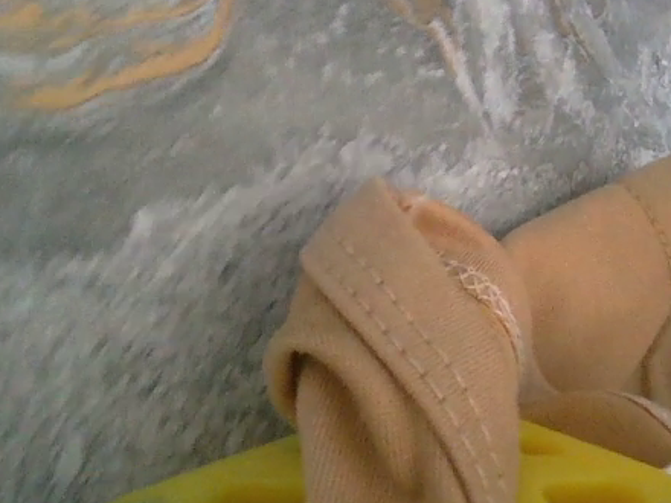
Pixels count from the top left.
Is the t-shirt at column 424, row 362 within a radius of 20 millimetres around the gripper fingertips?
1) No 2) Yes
1

